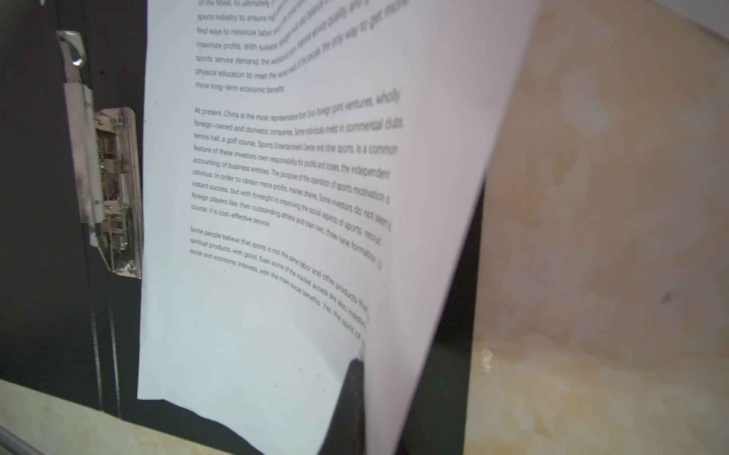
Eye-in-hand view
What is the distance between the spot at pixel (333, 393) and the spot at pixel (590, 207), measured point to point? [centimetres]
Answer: Between the spot at pixel (333, 393) and the spot at pixel (590, 207), the distance is 14.4 cm.
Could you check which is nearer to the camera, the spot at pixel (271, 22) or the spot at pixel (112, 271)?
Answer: Measured from the camera, the closer of the spot at pixel (271, 22) and the spot at pixel (112, 271) is the spot at pixel (271, 22).
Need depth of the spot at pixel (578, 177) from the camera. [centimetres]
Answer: The photo places the spot at pixel (578, 177) at a depth of 10.5 cm.
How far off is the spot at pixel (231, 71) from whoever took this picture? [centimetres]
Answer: Looking through the camera, the spot at pixel (231, 71) is about 13.2 cm away.
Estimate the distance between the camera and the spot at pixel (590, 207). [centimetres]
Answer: The spot at pixel (590, 207) lies at roughly 10.5 cm from the camera.
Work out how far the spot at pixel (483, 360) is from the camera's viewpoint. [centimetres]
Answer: The depth of the spot at pixel (483, 360) is 12.2 cm.
